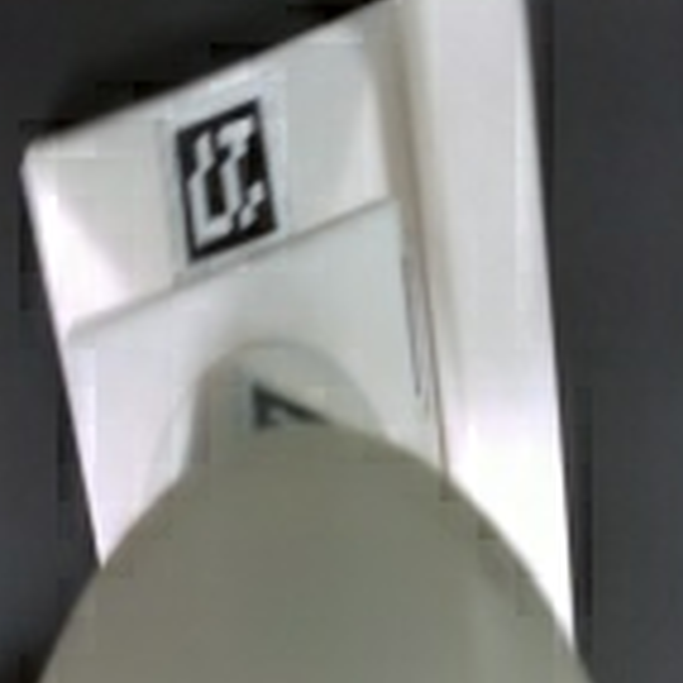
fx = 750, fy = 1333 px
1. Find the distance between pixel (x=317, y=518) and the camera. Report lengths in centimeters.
I'd estimate 7.0 cm.
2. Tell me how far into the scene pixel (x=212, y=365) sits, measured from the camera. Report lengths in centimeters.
Approximately 12.2 cm.
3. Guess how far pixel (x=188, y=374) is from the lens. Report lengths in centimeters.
About 12.4 cm.
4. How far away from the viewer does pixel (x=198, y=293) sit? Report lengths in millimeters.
Maybe 123 mm.
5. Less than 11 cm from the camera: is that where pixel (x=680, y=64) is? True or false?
False.
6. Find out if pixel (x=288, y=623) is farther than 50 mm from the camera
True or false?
True.
